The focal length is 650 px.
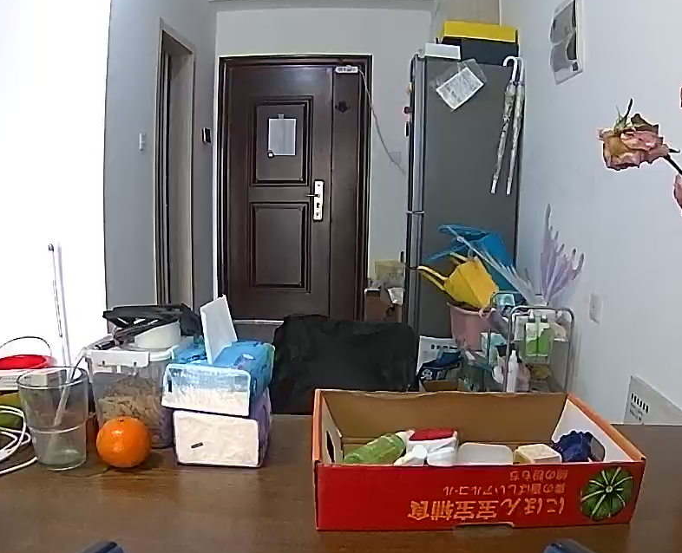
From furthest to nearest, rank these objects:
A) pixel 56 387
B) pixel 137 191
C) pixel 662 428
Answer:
pixel 137 191, pixel 662 428, pixel 56 387

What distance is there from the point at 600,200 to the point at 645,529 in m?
1.723

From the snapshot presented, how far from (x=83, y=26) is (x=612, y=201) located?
2413mm

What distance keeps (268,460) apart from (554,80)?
2412 millimetres

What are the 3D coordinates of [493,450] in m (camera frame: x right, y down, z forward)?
(0.166, 0.185, 0.673)

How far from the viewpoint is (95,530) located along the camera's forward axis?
55.3 cm

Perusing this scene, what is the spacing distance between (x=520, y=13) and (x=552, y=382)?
6.632 feet

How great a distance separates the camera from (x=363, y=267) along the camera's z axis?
16.662 feet

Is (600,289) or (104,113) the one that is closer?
(600,289)

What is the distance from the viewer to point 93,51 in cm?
277.8

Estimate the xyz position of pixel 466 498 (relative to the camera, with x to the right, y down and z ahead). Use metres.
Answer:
(0.118, 0.204, 0.570)

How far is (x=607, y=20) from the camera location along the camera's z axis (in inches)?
77.69

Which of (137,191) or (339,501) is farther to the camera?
(137,191)

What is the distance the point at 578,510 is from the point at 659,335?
1195 mm

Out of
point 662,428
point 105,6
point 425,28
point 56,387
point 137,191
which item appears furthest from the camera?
point 425,28

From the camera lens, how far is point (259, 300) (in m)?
5.136

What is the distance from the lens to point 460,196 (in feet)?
10.871

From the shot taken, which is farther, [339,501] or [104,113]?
[104,113]

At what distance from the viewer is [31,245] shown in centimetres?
289.4

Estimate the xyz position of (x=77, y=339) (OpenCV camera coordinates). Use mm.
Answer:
(-1271, 272, 2952)

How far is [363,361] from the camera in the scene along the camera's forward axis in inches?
79.74

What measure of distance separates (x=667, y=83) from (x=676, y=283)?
54.4cm

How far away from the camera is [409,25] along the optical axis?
4791 millimetres
